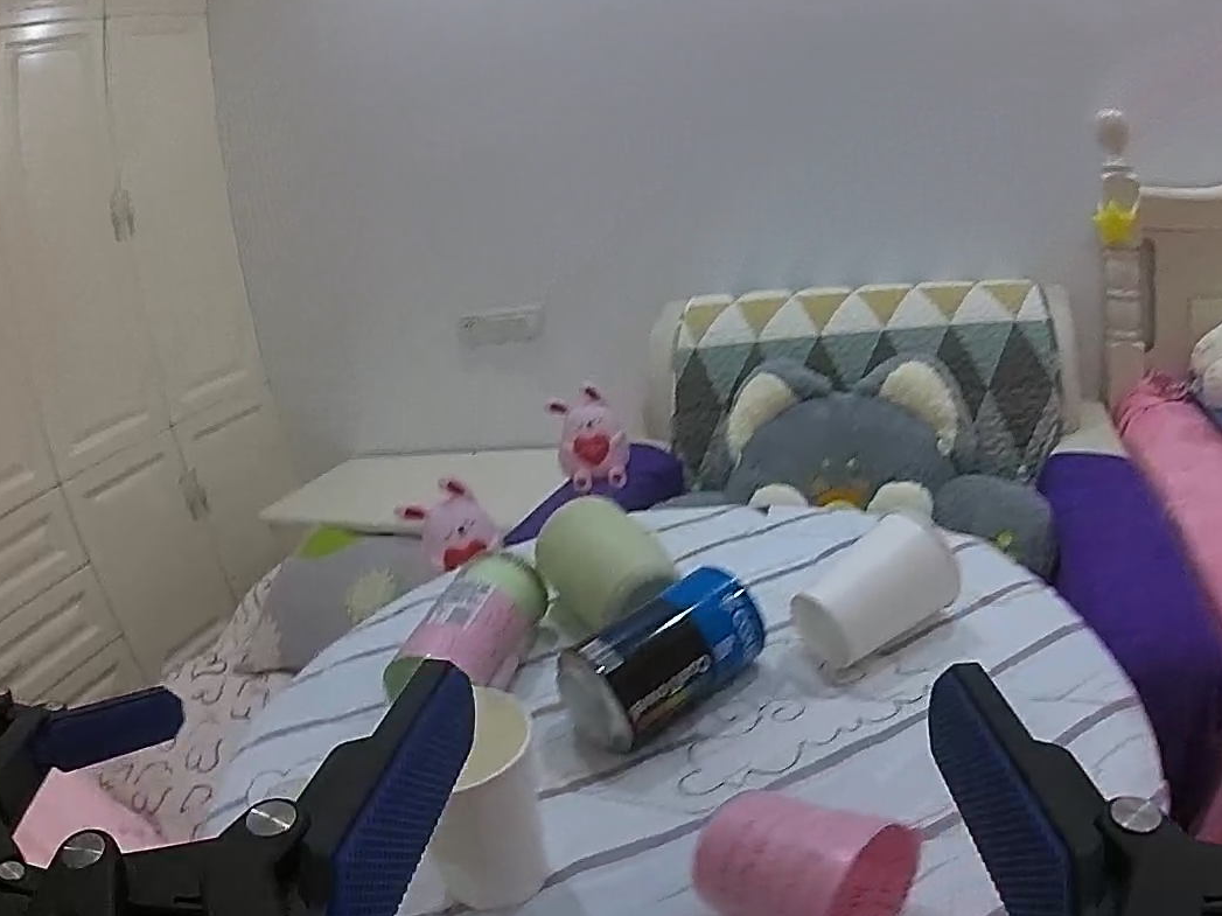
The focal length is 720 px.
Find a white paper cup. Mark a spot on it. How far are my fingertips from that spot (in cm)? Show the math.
Where the fingertips would meet: pixel (704, 684), depth ≈ 12.9 cm
White paper cup: pixel (895, 579), depth ≈ 41.0 cm
Ahead = object depth − fingertip depth = 41.0 − 12.9 = 28.1 cm
Right of the fingertips ≈ 11.4 cm
Down from the fingertips ≈ 1.8 cm
Distance = √(ahead² + right² + down²) = √(28.1² + 11.4² + 1.8²) = 30.4 cm
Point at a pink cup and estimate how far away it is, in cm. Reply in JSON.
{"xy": [811, 879], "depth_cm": 22.3}
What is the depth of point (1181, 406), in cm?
105.9
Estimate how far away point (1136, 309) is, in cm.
109.7
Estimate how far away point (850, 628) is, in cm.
39.6
